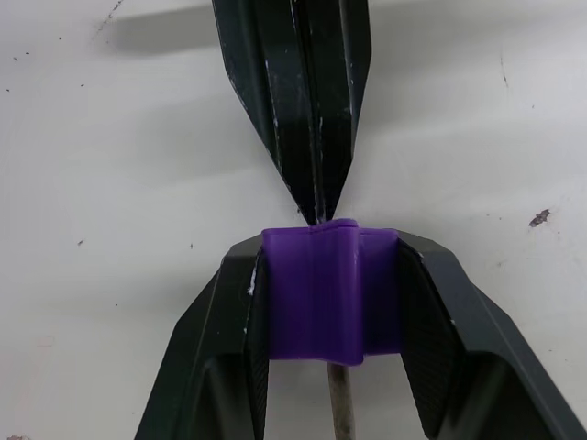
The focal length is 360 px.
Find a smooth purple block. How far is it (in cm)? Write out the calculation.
Pixel: (333, 291)
Edge pixels: (329, 222), (332, 361)
Apparent size = √((332 - 329)² + (361 - 222)²) = 139 px
Actual size ≈ 2.9 cm
Depth = focal length × actual size / apparent size = 360 × 2.9 / 139 = 7.5 cm
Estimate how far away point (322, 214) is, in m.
0.089
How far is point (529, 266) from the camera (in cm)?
10.1
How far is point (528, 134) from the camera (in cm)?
11.0
